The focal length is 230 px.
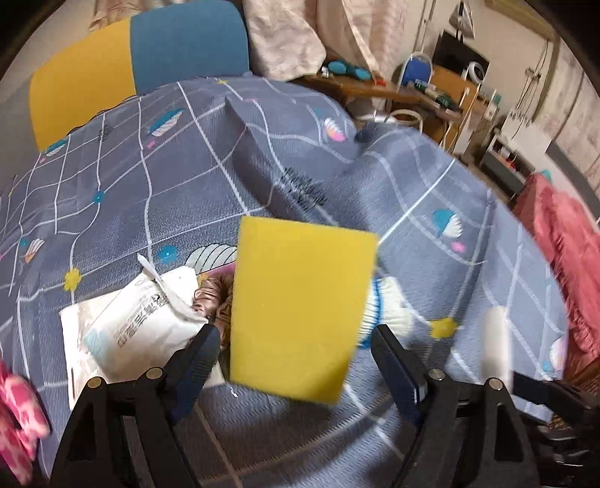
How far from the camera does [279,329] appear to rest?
116 mm

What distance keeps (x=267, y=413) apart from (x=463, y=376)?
0.17 metres

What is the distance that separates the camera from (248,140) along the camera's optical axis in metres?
0.24

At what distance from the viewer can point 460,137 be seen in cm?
134.3

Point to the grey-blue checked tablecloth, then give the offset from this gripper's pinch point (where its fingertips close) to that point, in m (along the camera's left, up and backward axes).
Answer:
(187, 188), offset (0.128, 0.123, -0.115)

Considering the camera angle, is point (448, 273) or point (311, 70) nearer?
point (448, 273)

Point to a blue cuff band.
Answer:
(378,302)

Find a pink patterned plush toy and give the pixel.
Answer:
(18, 416)

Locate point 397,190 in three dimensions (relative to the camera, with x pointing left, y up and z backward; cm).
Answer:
(-12.4, 8.7, -24.9)

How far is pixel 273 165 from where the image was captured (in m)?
0.24

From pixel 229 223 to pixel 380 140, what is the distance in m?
0.22

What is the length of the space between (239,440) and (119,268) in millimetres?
180

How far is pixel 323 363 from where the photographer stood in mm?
118

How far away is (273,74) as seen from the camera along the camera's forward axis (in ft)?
1.94

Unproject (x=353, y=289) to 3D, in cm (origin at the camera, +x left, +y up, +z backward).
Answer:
(-2.9, -1.4, -11.1)

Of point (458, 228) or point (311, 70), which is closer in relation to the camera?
point (458, 228)

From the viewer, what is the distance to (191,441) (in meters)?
0.11

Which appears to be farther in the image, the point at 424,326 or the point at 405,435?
the point at 424,326

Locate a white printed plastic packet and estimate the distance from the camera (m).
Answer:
(138, 323), 0.121 m

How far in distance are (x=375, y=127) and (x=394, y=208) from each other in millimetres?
170

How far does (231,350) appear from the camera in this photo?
4.78 inches

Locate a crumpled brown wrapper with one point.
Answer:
(213,297)
